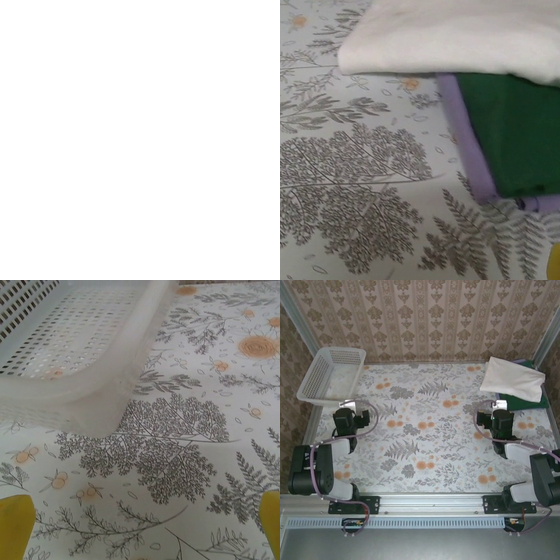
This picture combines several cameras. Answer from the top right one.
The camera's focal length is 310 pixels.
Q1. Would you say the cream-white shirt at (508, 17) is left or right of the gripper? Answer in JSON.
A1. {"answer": "right"}

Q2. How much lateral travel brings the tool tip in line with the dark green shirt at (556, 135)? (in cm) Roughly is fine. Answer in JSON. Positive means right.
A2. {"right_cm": 11}

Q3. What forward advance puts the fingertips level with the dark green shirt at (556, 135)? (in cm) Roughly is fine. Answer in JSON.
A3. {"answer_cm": 11}

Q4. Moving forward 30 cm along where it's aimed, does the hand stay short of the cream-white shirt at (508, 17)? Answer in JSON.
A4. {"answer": false}

